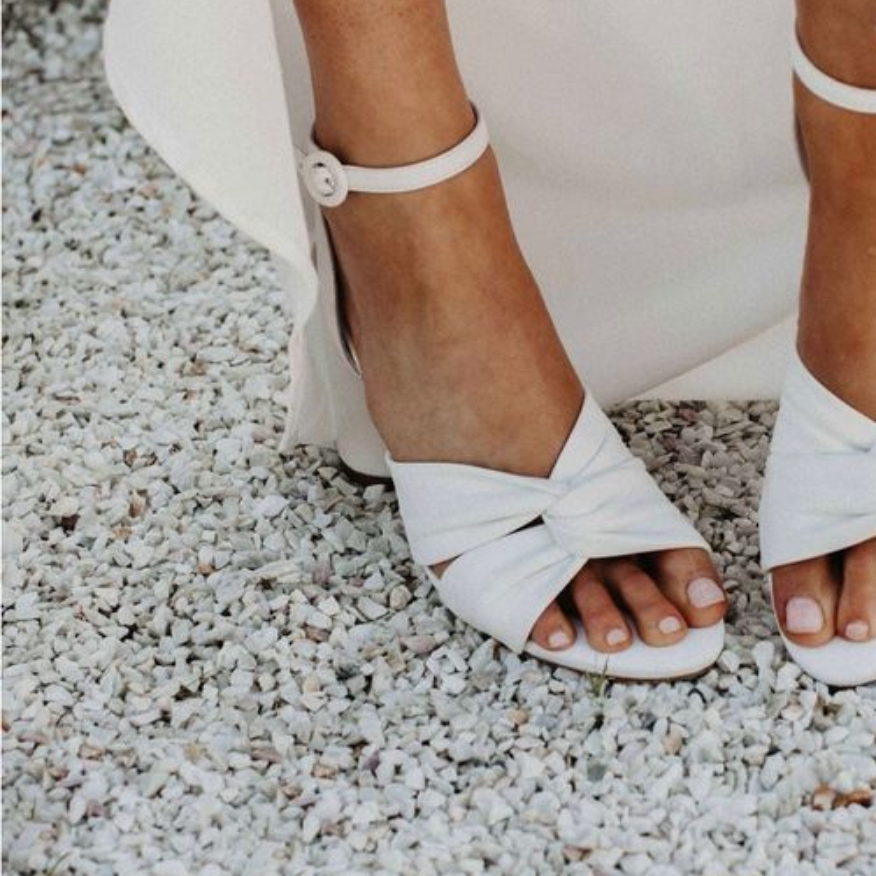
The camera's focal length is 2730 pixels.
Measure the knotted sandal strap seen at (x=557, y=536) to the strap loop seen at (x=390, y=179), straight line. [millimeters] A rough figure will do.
It comes to 151 millimeters.
